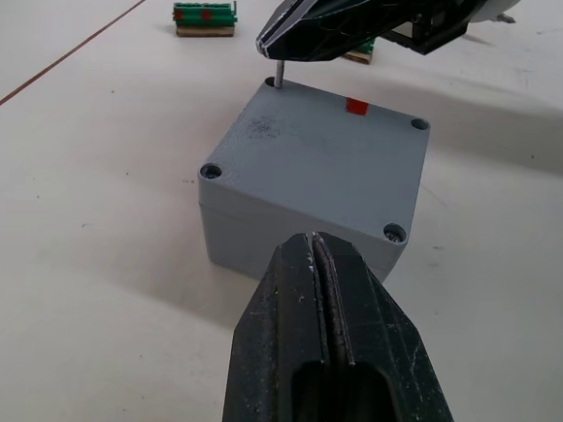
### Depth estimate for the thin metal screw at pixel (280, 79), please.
16.5 cm

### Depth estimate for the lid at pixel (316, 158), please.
14.4 cm

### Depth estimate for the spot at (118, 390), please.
13.6 cm

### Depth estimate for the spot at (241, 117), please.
15.3 cm

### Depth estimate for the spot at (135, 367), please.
14.2 cm

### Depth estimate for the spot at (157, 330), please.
15.1 cm

